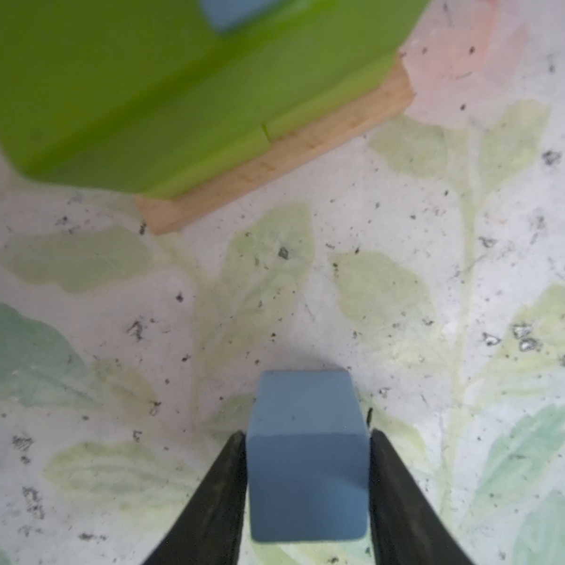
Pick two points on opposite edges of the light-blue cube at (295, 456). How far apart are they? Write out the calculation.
Real span ≈ 3.0 cm
Edges: (246, 456), (369, 456)
Span in pixels = 369 − 246 = 123 px
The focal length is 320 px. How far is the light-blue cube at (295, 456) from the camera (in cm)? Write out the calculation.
Depth = focal length × real span / span in pixels = 320 × 3.0 / 123 = 7.8 cm
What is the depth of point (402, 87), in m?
0.079
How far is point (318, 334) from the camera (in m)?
0.103
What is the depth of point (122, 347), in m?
0.102
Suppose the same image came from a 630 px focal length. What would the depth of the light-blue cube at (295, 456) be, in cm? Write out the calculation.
Depth = focal length × real span / span in pixels = 630 × 3.0 / 123 = 15.4 cm
